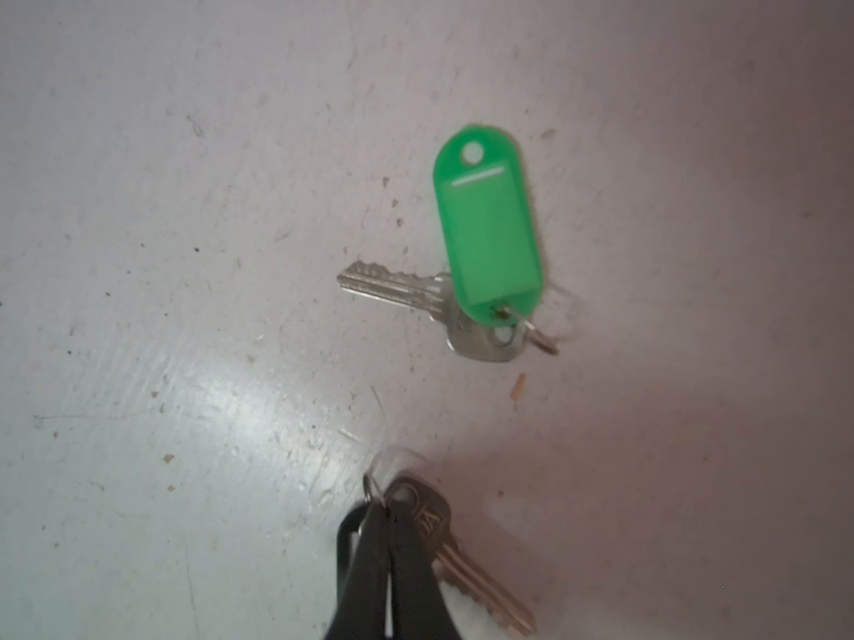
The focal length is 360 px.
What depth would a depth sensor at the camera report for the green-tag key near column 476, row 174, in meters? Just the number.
0.096
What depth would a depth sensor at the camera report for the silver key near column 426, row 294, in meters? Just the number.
0.104
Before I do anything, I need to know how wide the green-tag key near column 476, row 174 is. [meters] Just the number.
0.023
